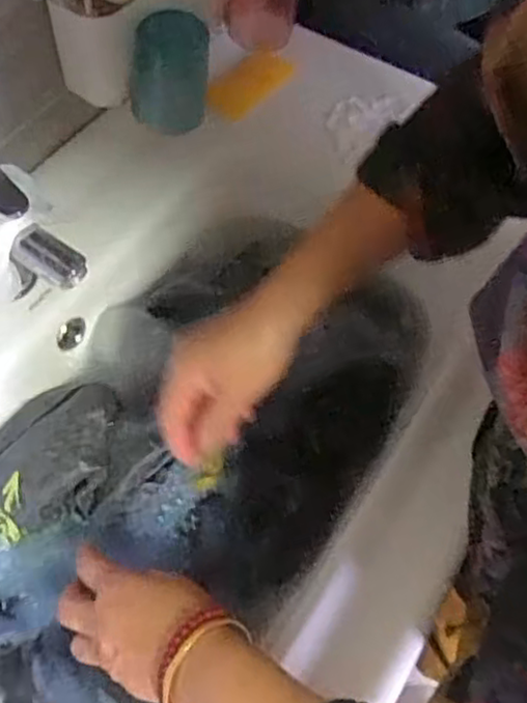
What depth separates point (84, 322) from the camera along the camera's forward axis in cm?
61.2

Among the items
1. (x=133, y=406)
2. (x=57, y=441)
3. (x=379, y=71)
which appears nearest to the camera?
(x=57, y=441)

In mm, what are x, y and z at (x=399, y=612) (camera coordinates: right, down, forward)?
(83, 156, 477)

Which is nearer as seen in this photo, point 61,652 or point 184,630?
point 184,630

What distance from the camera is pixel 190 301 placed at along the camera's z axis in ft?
2.13

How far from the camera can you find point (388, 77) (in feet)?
2.31

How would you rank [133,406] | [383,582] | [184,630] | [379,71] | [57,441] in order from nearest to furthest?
[184,630] → [383,582] → [57,441] → [133,406] → [379,71]

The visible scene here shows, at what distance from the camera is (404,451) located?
1.799 feet

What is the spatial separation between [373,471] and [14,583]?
0.903 feet

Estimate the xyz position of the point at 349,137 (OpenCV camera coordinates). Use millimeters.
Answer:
(86, -215, 684)

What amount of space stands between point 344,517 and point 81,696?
212mm

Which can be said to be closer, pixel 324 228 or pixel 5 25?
pixel 324 228

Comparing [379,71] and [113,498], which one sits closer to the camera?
[113,498]

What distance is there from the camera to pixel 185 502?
572 millimetres

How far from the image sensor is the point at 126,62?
0.54 metres

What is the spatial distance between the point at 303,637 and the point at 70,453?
0.21m

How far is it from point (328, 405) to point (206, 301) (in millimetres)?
146

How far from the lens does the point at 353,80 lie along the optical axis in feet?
2.30

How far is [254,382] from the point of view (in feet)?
1.44

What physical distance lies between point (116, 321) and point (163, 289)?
0.167 feet

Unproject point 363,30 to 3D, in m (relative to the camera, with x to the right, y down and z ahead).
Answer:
(0.116, -0.368, 0.762)

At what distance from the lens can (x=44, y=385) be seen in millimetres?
607

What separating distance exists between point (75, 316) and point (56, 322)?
1.6 centimetres
